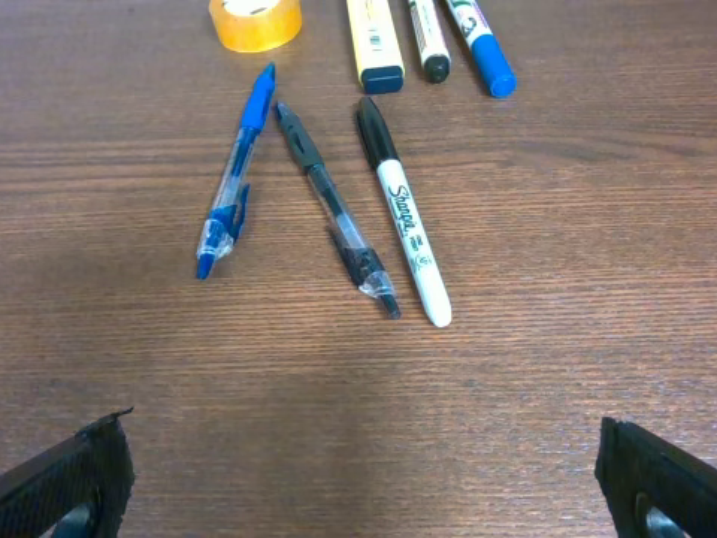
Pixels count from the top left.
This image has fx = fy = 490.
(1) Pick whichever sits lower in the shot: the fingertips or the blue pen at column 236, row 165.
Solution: the fingertips
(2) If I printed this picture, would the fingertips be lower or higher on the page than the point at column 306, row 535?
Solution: higher
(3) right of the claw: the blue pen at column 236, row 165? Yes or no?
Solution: no
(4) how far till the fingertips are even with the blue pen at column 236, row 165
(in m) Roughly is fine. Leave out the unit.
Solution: 0.17
